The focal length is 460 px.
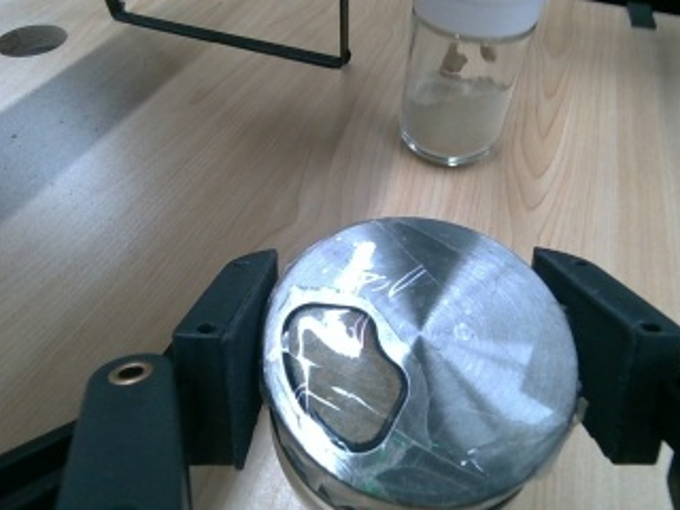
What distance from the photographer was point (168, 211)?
0.33 meters

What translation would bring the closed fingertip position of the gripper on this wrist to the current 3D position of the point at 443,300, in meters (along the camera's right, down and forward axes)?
(0.006, 0.001, -0.028)

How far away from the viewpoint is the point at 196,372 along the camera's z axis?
0.247 ft

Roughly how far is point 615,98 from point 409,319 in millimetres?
489

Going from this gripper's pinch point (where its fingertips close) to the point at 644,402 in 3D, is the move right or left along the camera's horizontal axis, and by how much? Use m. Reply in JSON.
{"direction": "right", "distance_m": 0.038}

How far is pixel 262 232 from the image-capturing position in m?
0.32

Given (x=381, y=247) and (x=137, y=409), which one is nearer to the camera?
(x=137, y=409)

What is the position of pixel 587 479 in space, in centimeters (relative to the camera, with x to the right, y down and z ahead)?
(12.3, 11.1, 22.3)

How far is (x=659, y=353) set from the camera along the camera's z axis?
0.237ft

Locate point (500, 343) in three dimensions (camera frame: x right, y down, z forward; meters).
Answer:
(0.028, 0.016, 0.081)

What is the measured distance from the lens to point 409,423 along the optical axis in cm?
7.4

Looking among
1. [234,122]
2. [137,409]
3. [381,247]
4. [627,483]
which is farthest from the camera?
[234,122]

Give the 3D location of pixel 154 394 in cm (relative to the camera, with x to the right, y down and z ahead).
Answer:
(-2.6, 1.9, 6.5)

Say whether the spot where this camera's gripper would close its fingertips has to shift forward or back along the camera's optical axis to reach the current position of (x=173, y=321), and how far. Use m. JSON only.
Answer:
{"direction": "forward", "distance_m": 0.160}

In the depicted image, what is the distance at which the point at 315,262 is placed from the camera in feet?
0.30

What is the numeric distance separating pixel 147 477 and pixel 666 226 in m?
0.40

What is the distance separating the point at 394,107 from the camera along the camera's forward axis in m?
0.43

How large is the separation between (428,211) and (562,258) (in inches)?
9.54

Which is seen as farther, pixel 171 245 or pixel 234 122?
pixel 234 122

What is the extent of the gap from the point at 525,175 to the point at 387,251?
0.32 metres

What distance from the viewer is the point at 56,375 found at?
0.25 m

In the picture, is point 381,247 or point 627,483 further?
point 627,483

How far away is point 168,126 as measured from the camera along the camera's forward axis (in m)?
0.40

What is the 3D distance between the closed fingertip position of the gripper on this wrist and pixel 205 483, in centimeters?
16.4

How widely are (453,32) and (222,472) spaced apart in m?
0.30

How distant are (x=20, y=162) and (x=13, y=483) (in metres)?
0.37

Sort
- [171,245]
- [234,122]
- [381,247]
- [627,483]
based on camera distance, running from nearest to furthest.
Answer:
1. [381,247]
2. [627,483]
3. [171,245]
4. [234,122]
